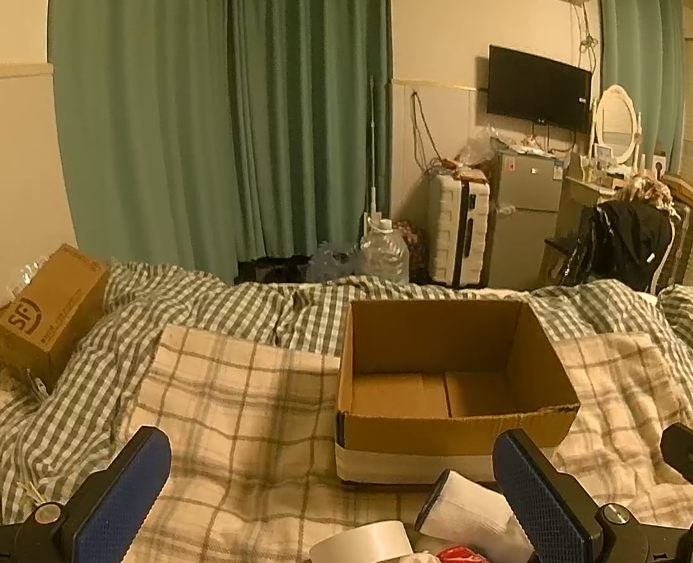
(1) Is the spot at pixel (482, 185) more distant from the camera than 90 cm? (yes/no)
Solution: yes
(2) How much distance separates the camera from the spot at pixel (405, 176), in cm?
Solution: Looks like 225.6 cm.
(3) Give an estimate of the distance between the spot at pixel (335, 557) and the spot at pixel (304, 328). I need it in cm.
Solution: I get 37.0 cm.
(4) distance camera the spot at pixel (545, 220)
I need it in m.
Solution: The depth is 1.872 m.
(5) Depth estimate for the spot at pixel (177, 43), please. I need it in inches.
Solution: Estimated at 42.3 in.
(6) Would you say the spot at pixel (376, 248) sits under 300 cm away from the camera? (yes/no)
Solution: yes
